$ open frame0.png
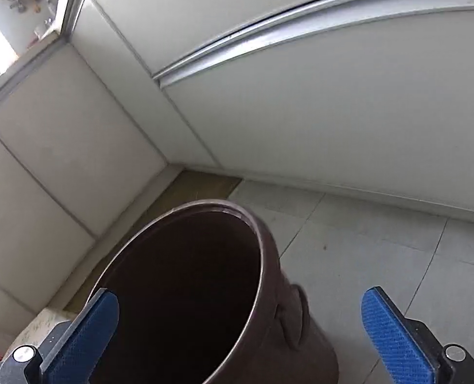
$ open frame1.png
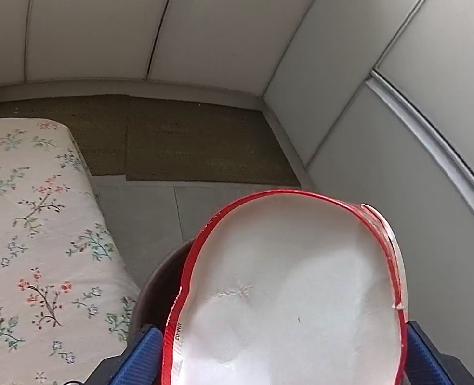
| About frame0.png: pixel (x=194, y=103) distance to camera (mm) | 665 |
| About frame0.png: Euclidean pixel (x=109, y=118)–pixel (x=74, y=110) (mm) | 134 |
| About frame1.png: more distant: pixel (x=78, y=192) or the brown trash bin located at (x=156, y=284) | pixel (x=78, y=192) |
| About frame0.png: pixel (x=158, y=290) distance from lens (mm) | 389 |
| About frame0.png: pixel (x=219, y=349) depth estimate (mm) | 431 |
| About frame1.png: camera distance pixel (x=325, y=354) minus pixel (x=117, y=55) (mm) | -689 |
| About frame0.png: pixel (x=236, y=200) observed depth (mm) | 868 |
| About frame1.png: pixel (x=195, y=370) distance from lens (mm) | 93 |
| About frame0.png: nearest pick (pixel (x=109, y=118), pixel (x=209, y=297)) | pixel (x=209, y=297) |
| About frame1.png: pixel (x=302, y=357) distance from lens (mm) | 87 |
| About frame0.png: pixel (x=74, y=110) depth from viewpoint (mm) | 916 |
